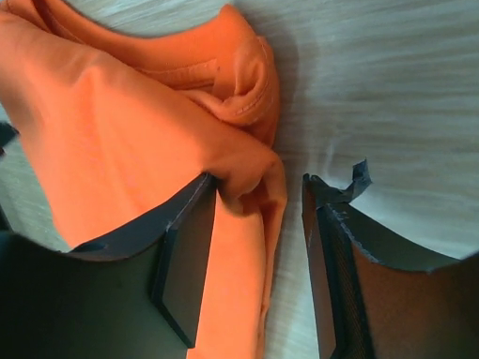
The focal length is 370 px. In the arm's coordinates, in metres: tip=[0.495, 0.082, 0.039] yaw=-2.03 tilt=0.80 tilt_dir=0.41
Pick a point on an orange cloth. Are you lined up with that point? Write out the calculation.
Orange cloth: at (122, 116)
Spot straight below the gripper: (257, 181)
Gap right in the picture ≈ -0.075 m
Gap up in the picture ≈ 0.014 m
Picture right, in the arm's axes = (cos(yaw), sin(yaw)) = (cos(-2.03), sin(-2.03)) = (-0.443, -0.896)
Picture up, in the arm's axes = (-sin(yaw), cos(yaw)) = (0.896, -0.443)
Move = gap right * picture right + gap up * picture up = -0.075 * (-0.443, -0.896) + 0.014 * (0.896, -0.443) = (0.046, 0.061) m
Goal = tip + move = (0.495, 0.082) + (0.046, 0.061) = (0.541, 0.143) m
Distance to move = sqrt(0.046^2 + 0.061^2) = 0.076 m
Lined up (within 0.02 m)? 0.076 >= 0.02, so no
